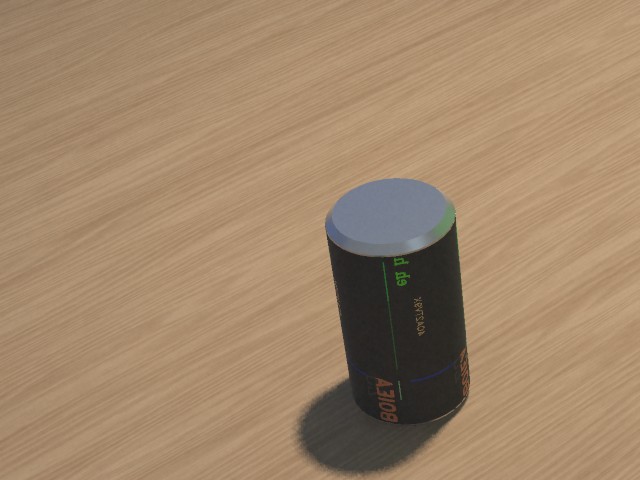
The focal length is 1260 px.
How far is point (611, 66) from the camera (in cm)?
96.9
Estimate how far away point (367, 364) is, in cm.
66.1
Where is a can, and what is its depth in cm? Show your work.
Position in the image: (400, 299)
Edge pixels: (383, 179), (422, 423)
Size in the image = sqrt((422 - 383)**2 + (423 - 179)**2) = 247 px
Actual size ~ 13.2 cm
Distance = focal length * actual size / size in the image = 1260 * 13.2 / 247 = 67.3 cm
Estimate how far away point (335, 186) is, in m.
0.884
